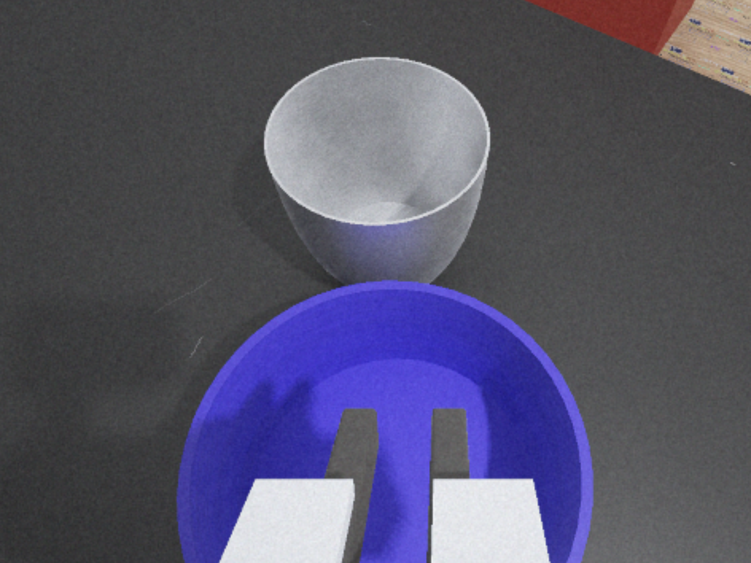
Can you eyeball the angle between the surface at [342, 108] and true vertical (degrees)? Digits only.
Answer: 3
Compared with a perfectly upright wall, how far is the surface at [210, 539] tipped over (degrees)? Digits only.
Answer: 1
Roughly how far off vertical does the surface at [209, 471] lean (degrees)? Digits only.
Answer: 1
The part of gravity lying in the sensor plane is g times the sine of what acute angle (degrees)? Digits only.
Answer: 30
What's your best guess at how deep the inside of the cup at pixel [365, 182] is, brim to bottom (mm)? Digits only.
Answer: 90
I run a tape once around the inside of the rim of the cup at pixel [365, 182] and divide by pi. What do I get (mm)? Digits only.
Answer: 95
